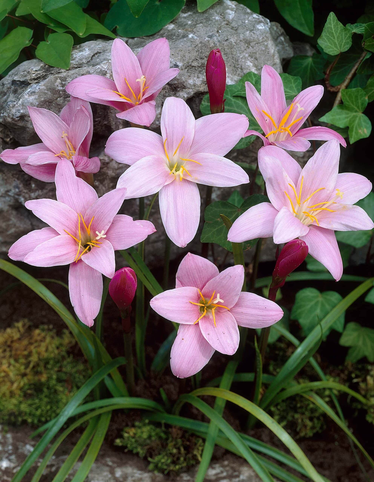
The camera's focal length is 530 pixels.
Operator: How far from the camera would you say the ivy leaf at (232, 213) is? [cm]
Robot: About 29.1 centimeters.
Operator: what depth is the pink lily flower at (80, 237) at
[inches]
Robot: About 9.8 inches.
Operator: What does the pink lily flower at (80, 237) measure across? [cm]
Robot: About 7.7 centimeters.
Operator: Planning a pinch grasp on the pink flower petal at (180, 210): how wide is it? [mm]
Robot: About 18 millimeters.
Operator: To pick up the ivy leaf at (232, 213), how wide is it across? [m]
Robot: About 0.042 meters.
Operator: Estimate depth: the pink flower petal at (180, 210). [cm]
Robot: About 24.4 centimeters.
